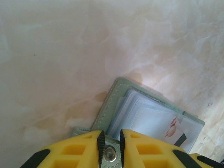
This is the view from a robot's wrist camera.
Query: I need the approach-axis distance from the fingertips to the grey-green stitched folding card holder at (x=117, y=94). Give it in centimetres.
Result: 1.2 cm
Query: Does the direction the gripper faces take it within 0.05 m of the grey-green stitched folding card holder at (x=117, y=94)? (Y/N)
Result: Y
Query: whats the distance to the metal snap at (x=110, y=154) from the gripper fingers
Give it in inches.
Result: 0.6 in
